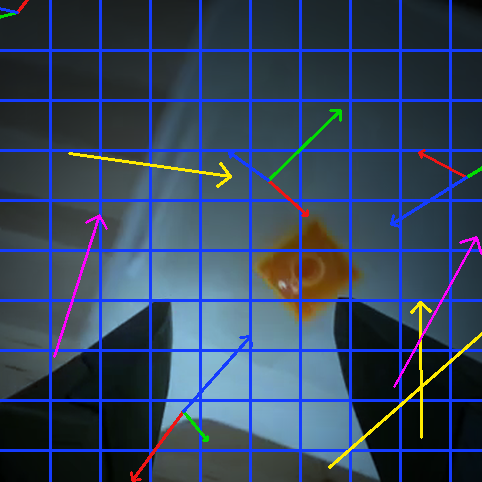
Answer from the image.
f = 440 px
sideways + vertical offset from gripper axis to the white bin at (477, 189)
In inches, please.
4.2 right / 0.4 up
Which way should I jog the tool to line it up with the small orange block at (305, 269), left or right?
right
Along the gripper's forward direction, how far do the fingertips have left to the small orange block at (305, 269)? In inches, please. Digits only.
2.6
